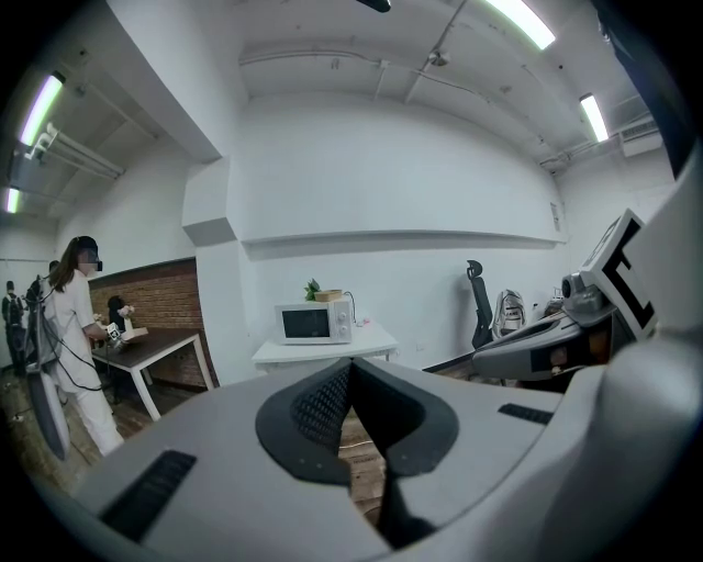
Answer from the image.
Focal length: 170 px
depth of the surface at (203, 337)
49.1 in

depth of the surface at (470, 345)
65.6 in

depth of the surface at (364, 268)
56.0 in

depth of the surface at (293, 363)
31.5 in

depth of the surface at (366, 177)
49.6 in

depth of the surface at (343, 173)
48.4 in

